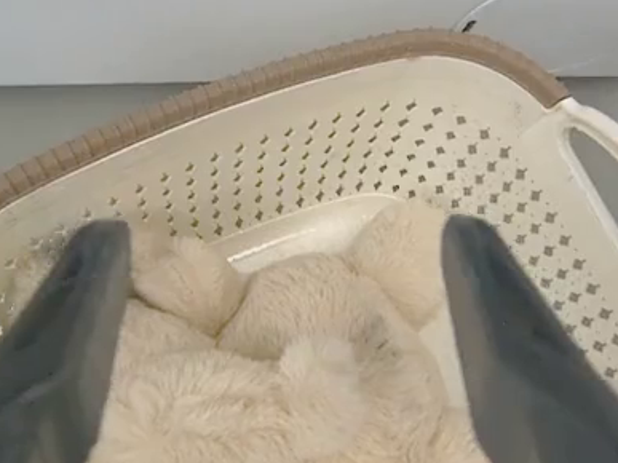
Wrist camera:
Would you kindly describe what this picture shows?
Two dark gripper fingers reach over a fluffy, plush-looking item lying in a perforated basket with a contrasting rim and a handle opening at the right.
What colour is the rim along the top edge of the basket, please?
The rim is brown.
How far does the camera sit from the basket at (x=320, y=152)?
39.8 centimeters.
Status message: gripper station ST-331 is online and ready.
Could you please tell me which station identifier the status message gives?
Station ST-331.
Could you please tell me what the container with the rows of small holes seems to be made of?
It seems to be made of moulded plastic.
